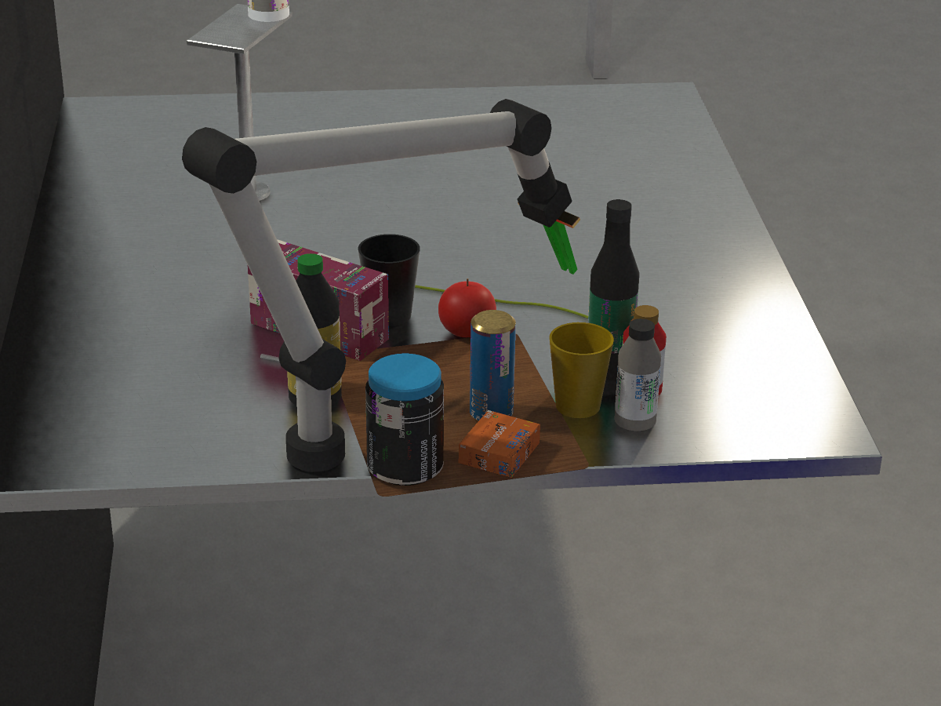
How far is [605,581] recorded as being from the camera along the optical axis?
3446 millimetres

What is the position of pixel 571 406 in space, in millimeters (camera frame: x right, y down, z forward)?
(122, 65, 2205)

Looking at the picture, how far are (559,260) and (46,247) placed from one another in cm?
75.6

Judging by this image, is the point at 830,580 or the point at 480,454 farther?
the point at 830,580

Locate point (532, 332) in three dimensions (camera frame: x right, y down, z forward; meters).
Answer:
(0.082, -0.026, 2.389)

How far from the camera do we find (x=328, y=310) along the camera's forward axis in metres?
2.163

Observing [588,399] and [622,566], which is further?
[622,566]

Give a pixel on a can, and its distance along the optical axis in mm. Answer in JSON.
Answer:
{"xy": [492, 363], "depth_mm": 2150}

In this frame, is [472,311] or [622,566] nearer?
[472,311]

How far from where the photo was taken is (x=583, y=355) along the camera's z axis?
2.155 m

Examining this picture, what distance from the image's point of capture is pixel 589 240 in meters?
2.615

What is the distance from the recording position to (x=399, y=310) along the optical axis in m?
2.387

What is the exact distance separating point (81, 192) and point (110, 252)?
0.205 m

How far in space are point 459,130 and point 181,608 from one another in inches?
62.57

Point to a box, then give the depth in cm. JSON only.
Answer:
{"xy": [499, 443], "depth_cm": 211.5}

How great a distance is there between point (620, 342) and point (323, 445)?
1.348 ft

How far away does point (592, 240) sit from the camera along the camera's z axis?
2.615 m

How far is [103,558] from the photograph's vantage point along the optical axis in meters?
3.356

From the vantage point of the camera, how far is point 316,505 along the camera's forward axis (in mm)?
3643
